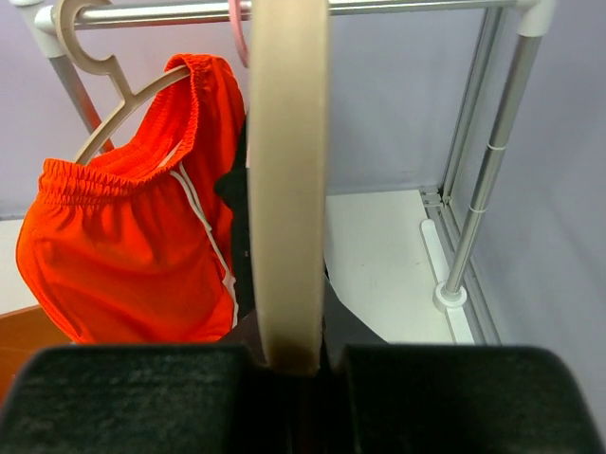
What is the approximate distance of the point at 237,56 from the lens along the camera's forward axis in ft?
2.218

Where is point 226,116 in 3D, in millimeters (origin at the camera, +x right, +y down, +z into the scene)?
(-121, -175, 588)

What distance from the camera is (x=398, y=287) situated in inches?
28.33

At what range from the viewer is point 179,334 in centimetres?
59.4

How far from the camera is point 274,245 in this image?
0.062 m

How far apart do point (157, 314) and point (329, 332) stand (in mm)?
505

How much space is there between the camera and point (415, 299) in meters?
0.701

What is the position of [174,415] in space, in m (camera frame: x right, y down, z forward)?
(-0.011, 0.016, 0.030)

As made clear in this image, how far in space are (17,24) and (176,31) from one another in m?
0.266

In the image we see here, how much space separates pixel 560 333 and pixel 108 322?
60.1cm

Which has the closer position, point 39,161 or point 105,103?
point 105,103

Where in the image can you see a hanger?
(286,189)

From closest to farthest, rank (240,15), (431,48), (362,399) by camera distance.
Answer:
(362,399) < (240,15) < (431,48)

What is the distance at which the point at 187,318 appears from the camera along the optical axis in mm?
603

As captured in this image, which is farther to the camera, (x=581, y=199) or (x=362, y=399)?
(x=581, y=199)

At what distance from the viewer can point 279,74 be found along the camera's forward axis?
52mm

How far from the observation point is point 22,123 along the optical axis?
775 millimetres
